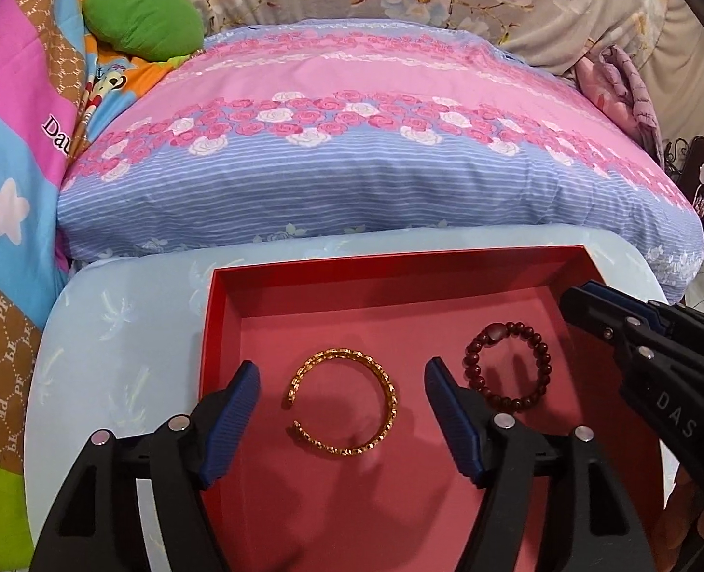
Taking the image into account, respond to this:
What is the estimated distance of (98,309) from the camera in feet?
0.558

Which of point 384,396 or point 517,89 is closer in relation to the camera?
point 384,396

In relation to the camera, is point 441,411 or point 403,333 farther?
point 403,333

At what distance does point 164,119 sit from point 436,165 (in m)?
0.310

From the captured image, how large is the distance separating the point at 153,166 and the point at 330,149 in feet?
0.530

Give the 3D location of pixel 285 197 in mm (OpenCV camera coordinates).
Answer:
(-54, -72, 231)

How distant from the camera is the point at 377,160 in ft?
0.736

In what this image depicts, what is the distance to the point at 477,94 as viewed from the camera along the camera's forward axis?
0.350m

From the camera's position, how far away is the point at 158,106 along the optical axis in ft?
0.939

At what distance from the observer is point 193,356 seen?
159mm

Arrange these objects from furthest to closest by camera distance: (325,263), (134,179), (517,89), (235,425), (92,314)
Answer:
1. (517,89)
2. (134,179)
3. (92,314)
4. (325,263)
5. (235,425)

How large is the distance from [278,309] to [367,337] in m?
0.054

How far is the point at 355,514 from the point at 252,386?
0.088 metres

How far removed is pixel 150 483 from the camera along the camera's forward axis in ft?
0.367

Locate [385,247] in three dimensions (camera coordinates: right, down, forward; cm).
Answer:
(2.4, -2.8, 21.5)

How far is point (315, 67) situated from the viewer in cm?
35.7

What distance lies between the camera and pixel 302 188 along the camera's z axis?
227 millimetres

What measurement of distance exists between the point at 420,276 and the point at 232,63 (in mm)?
512

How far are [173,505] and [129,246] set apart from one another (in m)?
0.272

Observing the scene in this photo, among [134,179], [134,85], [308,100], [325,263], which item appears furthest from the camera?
[134,85]

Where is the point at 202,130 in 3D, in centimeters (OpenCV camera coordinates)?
(-14.6, -15.4, 23.7)

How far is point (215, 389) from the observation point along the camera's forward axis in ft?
0.383

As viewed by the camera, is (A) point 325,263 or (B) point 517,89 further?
(B) point 517,89
